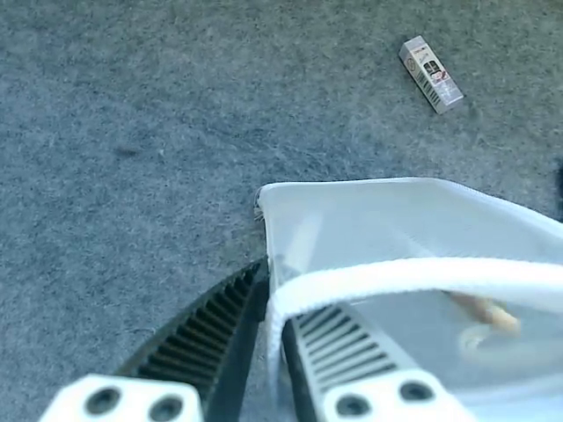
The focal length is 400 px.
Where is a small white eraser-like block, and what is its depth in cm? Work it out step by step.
Location: (431, 74)
Edges: (406, 41), (452, 106)
Size in pixels = sqrt((452 - 406)^2 + (106 - 41)^2) = 80 px
True size ≈ 6.1 cm
Depth = focal length * true size / size in pixels = 400 * 6.1 / 80 = 30.5 cm
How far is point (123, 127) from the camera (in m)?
0.304
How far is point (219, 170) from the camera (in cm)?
29.4
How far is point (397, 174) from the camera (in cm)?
28.8
